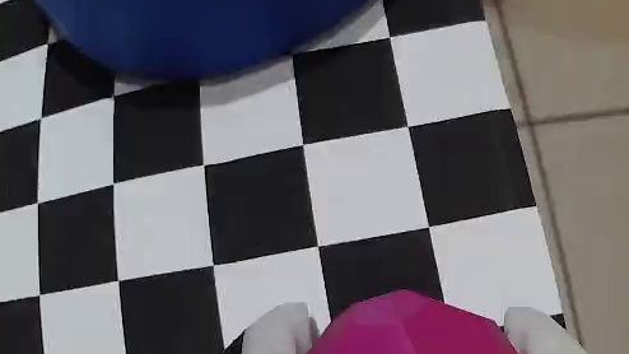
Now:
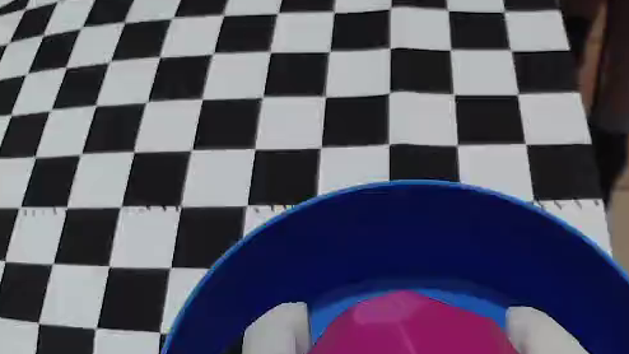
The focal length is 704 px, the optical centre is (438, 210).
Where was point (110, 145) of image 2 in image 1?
out of view
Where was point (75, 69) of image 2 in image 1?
out of view
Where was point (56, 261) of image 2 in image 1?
out of view
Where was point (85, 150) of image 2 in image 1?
out of view
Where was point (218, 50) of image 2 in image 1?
out of view
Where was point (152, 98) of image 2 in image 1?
out of view
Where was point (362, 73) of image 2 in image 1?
out of view
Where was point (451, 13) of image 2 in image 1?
out of view
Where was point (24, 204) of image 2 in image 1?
out of view
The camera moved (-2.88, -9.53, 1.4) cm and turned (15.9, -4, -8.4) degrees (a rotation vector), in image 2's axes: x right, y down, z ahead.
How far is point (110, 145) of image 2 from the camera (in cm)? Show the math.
In image 1: out of view, so can't triangulate
Estimated depth ≈ 20.0 cm
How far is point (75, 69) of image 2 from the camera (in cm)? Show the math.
In image 1: out of view, so can't triangulate
Estimated depth ≈ 21.9 cm
